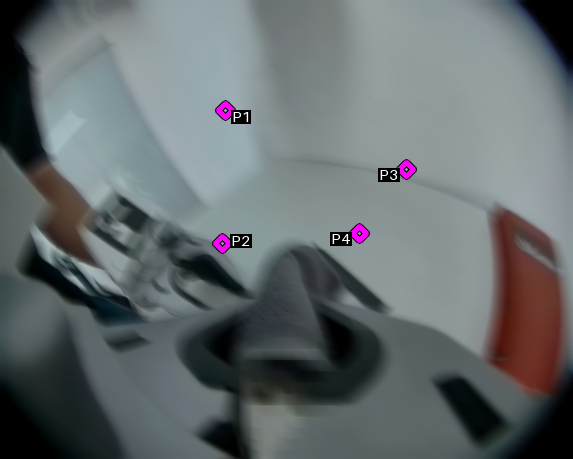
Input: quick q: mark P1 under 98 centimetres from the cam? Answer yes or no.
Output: yes
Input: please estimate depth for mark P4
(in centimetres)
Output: 20.2 centimetres
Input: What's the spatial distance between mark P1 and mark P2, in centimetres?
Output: 54.3 centimetres
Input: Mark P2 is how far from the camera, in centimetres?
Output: 28.2 centimetres
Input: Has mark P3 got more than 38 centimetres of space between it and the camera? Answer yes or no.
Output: no
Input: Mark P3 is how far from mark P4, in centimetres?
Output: 18.9 centimetres
